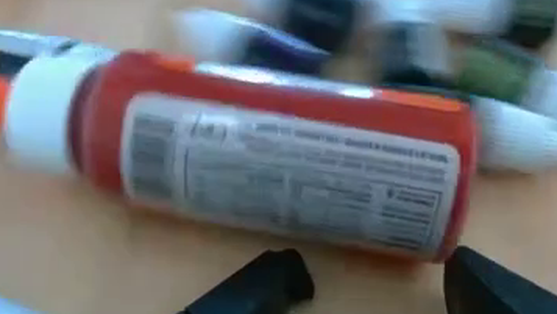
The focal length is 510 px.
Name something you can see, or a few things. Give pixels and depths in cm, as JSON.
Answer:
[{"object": "red bottle", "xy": [273, 155], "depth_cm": 9.7}]

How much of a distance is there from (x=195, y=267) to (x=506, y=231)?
0.074 metres

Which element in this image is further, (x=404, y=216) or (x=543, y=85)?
(x=543, y=85)

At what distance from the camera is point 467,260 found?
9.2cm

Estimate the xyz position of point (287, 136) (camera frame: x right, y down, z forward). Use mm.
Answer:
(2, -4, 97)

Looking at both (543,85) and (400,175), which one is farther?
(543,85)

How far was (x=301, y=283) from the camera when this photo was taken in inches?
4.22

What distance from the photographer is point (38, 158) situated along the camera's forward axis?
11.2 cm

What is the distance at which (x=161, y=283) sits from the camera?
11.2cm

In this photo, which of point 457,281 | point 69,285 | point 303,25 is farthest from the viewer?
point 303,25

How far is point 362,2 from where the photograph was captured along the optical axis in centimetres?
16.0

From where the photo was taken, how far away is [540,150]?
0.394 ft

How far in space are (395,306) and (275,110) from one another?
49 millimetres

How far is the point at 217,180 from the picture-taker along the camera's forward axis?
3.94 inches

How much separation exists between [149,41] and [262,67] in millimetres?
47

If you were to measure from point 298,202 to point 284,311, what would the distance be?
2.1cm

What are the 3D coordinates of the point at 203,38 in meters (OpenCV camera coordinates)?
(-0.021, -0.034, 0.150)

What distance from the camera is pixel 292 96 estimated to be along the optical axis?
100mm
